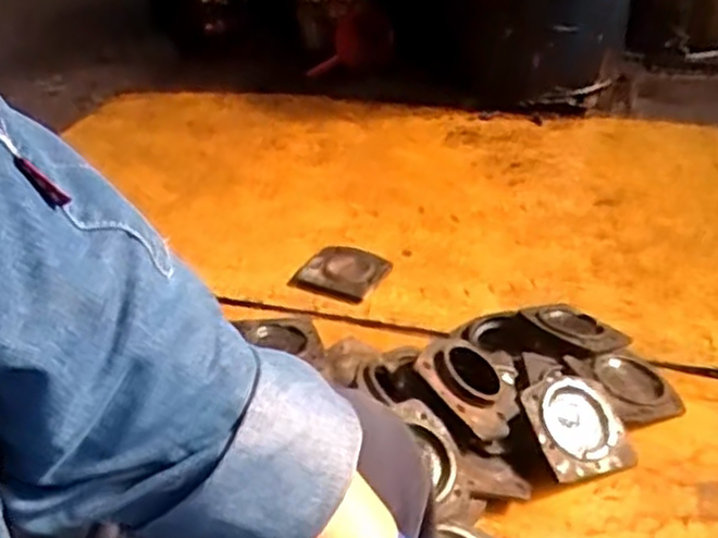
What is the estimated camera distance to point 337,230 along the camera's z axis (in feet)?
6.14

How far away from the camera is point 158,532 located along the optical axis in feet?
1.21

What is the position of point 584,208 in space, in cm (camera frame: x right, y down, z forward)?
(54.2, -14.5, 192.7)

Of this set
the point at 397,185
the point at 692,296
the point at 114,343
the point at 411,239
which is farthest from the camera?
the point at 397,185

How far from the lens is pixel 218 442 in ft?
1.14

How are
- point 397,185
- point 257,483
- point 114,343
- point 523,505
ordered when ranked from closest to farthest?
1. point 114,343
2. point 257,483
3. point 523,505
4. point 397,185

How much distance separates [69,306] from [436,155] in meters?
2.06

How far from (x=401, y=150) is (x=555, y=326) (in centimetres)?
104.6

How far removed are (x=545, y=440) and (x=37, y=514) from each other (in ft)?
2.95

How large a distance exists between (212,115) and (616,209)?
140.3 cm

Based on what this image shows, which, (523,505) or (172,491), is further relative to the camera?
(523,505)

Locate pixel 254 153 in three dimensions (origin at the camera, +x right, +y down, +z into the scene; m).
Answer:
(-0.322, -0.355, 2.436)

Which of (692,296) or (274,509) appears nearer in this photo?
(274,509)

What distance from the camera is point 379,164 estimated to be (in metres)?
2.29

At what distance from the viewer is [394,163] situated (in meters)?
2.28

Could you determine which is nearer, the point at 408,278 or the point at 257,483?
the point at 257,483

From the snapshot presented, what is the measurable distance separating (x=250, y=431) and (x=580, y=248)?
149.9cm

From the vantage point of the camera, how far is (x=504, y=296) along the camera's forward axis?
1.61 meters

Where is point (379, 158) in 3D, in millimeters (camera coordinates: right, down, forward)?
(59, -323, 2339)

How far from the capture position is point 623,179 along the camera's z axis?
2.09 m

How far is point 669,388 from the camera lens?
1283 mm

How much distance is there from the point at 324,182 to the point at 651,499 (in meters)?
1.27

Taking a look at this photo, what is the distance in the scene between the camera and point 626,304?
1.56 m
